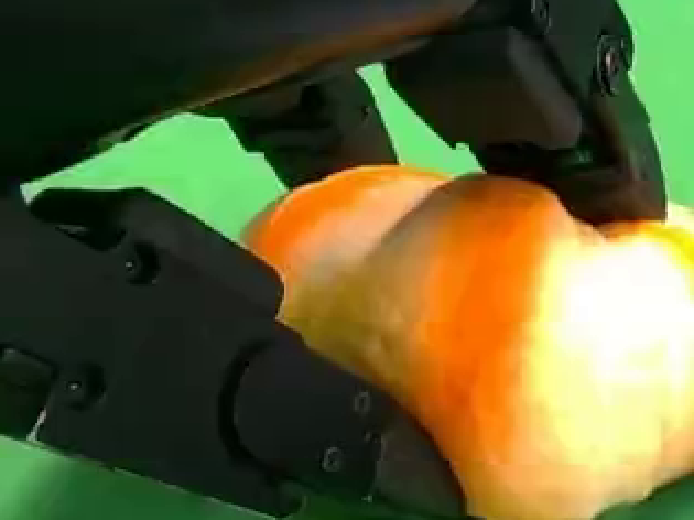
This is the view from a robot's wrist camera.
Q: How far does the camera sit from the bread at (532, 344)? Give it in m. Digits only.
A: 0.119
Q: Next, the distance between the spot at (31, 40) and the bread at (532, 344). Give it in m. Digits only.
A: 0.079
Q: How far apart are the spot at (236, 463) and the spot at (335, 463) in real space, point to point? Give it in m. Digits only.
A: 0.014
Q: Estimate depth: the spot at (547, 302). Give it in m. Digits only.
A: 0.121
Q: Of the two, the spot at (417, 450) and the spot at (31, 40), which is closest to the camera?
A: spot at (31, 40)
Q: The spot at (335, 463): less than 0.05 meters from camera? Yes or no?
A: no
